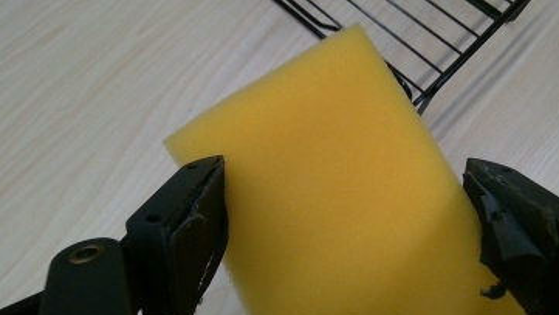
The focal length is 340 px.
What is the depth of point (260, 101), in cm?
10.1
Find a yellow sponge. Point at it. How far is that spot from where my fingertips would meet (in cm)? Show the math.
Where the fingertips would meet: pixel (344, 183), depth ≈ 11.4 cm
Yellow sponge: pixel (358, 272), depth ≈ 8.8 cm
Forward = object depth - fingertip depth = 8.8 - 11.4 = -2.6 cm
Right of the fingertips ≈ 0.1 cm
Down from the fingertips ≈ 2.1 cm
Distance = sqrt(forward^2 + right^2 + down^2) = sqrt((-2.6)^2 + 0.1^2 + 2.1^2) = 3.3 cm
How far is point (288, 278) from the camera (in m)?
0.089
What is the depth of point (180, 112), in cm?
24.5
